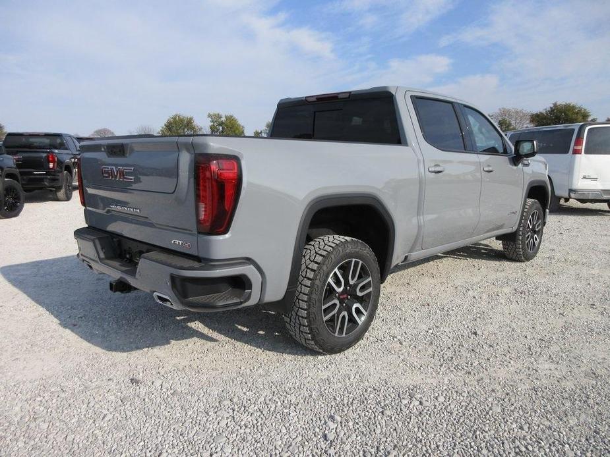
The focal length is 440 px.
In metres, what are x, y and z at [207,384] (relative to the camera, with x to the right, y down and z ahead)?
(-0.59, 0.95, 2.70)

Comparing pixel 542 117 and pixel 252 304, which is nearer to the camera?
pixel 252 304

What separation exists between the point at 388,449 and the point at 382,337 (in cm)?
125

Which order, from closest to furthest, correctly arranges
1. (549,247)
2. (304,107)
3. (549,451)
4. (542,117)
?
1. (549,451)
2. (304,107)
3. (549,247)
4. (542,117)

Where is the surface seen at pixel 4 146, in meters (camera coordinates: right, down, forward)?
(-7.39, -2.02, 10.89)

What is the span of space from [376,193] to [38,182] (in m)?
10.4

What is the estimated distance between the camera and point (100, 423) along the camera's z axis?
2324 millimetres

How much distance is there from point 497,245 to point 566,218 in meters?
3.70

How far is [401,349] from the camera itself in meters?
3.14

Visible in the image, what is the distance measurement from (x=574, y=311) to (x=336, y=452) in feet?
9.33

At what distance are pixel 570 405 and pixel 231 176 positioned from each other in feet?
7.43

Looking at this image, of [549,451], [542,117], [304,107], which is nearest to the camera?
[549,451]

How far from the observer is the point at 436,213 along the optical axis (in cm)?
376

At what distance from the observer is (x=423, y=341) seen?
328 cm

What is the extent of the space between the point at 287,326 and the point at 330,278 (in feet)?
1.39

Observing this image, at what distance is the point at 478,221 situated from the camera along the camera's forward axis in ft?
14.3

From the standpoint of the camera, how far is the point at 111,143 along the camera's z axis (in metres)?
2.94

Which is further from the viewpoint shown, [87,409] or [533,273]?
[533,273]

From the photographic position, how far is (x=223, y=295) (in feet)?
8.02

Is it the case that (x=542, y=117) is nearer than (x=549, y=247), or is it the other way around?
(x=549, y=247)

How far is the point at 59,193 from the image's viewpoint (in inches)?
446

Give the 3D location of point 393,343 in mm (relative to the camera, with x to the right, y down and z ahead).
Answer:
(648, 844, 3248)

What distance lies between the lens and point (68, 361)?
9.75ft
